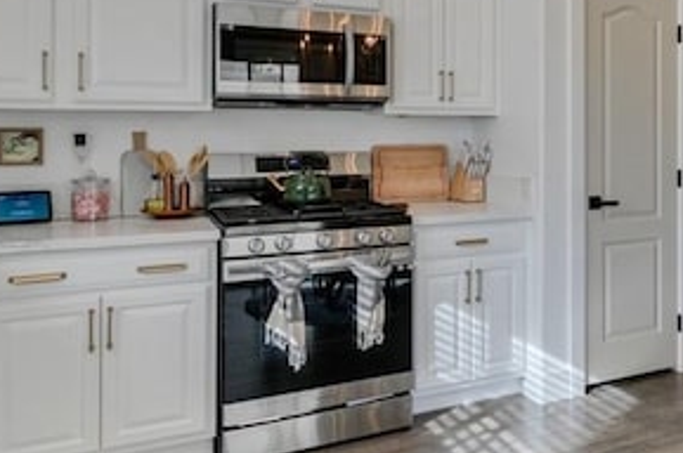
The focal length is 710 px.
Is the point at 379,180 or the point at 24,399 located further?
the point at 379,180

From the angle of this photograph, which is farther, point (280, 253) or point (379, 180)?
point (379, 180)

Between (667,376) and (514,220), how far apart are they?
49.0 inches

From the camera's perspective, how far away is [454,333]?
137 inches

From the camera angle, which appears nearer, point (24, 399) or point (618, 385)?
point (24, 399)

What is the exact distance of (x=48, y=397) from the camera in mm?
2955

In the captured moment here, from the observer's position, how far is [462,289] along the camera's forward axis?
11.4 feet

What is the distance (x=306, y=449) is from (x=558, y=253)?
1449 mm

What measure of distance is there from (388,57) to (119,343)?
1726 millimetres

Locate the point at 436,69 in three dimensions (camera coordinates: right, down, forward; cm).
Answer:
(50, -83, 365)

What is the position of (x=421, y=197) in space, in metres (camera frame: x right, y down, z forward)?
(0.46, -0.17, 3.95)

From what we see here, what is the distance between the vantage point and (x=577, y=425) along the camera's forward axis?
322 cm

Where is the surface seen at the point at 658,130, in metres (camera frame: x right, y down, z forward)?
(1.70, -0.50, 3.54)

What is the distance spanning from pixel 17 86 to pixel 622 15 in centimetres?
278

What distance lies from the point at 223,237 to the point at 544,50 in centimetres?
172

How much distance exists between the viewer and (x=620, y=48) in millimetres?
3418

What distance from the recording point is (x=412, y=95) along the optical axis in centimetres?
363

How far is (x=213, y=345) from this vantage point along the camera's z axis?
3.10 meters

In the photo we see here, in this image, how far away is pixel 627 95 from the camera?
346 centimetres

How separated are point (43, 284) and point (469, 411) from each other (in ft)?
6.22

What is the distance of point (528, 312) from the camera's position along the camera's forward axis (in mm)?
3560
